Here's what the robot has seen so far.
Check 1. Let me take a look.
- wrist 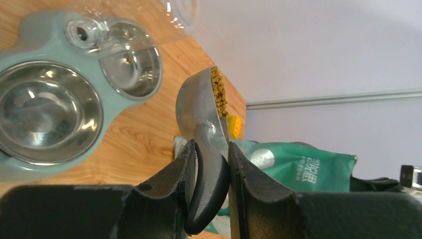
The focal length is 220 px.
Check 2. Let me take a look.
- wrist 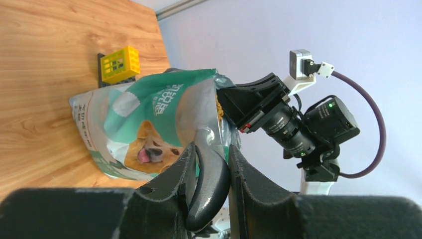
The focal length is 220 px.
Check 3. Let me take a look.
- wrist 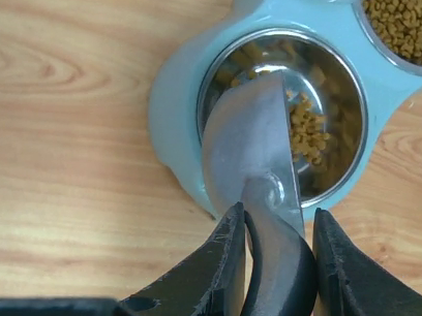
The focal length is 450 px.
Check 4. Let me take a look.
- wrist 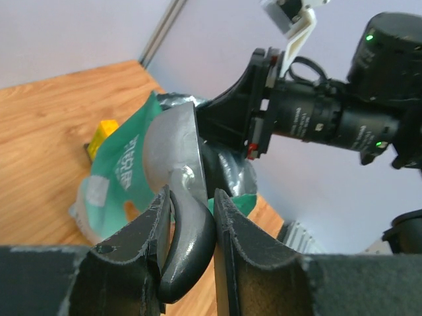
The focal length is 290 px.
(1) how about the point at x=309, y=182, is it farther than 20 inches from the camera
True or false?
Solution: True
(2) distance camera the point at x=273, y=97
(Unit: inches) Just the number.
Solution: 10.2
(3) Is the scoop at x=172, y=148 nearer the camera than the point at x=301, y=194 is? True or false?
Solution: True
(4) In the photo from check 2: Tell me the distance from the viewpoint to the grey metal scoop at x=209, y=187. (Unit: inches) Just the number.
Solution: 4.3
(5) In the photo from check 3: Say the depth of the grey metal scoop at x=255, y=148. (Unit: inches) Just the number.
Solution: 7.0
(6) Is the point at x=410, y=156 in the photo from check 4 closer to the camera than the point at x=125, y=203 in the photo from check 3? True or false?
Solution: True
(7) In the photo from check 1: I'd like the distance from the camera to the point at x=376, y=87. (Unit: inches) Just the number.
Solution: 32.1
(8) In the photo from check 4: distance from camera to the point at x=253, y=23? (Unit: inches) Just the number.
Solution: 29.7
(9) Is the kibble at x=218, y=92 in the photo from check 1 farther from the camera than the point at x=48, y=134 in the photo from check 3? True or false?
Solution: False
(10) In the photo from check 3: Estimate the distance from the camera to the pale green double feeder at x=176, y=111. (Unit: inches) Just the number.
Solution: 11.2
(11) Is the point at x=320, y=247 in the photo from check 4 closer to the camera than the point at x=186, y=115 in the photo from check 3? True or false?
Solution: False
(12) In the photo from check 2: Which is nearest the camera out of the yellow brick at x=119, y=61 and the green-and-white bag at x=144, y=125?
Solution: green-and-white bag
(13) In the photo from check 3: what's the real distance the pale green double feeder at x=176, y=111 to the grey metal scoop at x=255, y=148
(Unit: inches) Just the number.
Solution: 4.6
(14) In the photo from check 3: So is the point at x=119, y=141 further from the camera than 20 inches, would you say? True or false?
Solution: False
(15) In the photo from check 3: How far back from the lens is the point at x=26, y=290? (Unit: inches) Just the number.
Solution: 11.9
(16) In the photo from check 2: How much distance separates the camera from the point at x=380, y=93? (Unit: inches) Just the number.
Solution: 29.0
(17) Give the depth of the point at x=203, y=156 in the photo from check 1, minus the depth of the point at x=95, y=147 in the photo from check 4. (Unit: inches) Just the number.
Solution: -17.5
